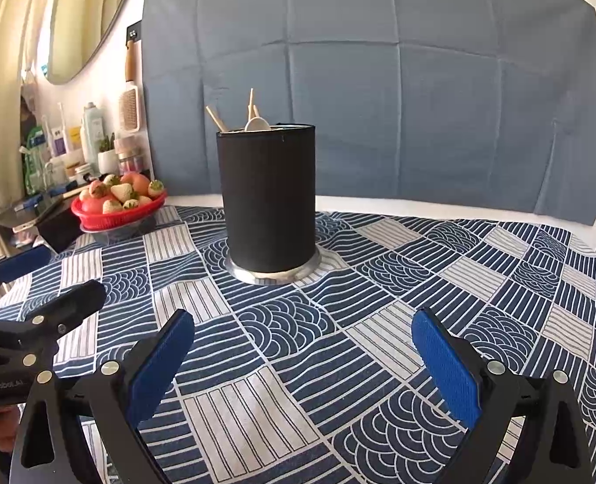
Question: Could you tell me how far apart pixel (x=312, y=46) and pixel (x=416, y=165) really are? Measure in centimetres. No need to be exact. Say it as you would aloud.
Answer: thirty centimetres

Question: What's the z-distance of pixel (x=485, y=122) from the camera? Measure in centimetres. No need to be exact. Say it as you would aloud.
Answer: thirty-eight centimetres

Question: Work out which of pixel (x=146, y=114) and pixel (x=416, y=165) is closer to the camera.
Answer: pixel (x=416, y=165)

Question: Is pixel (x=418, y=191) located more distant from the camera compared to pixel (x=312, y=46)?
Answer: yes

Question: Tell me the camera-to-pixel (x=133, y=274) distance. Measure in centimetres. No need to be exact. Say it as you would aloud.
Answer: thirty-one centimetres

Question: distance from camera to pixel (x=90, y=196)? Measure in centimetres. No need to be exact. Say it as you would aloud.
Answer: thirty-four centimetres

